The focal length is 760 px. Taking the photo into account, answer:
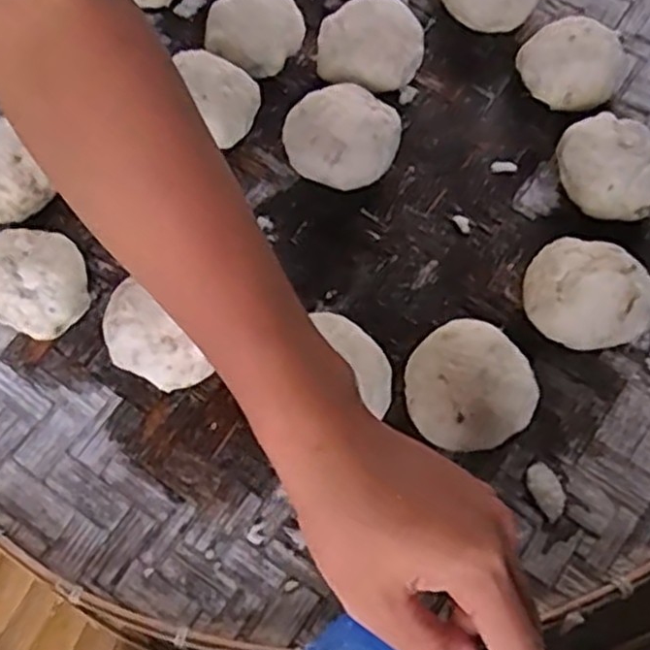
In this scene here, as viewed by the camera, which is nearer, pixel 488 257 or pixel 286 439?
pixel 286 439

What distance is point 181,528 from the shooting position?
0.47 metres

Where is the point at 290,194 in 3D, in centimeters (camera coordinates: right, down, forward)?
(-2.5, -9.3, 53.6)

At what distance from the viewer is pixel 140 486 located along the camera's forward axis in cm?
47.6

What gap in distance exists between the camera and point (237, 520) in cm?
46.8

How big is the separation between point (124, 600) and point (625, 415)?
1.092ft

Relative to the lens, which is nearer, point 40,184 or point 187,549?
point 187,549

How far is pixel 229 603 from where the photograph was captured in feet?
1.49

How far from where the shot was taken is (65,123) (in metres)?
0.33

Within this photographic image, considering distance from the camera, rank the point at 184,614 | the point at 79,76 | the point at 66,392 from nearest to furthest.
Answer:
the point at 79,76 < the point at 184,614 < the point at 66,392

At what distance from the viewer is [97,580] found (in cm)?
46.0

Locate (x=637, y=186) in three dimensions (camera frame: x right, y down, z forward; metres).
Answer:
(0.210, -0.093, 0.514)

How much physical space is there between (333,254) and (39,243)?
7.65 inches

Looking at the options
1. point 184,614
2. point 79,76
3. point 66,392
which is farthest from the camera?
point 66,392

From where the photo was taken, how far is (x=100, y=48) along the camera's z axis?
32.1 centimetres

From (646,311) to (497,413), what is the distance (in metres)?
0.12

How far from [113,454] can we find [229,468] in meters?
0.07

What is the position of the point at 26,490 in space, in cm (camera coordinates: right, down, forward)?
(-19.0, 10.5, 47.9)

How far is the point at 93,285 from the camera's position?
52.0 cm

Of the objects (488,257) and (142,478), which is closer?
(142,478)

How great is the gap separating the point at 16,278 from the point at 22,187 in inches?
2.89

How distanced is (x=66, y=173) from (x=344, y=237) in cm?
22.2

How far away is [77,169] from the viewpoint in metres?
0.34
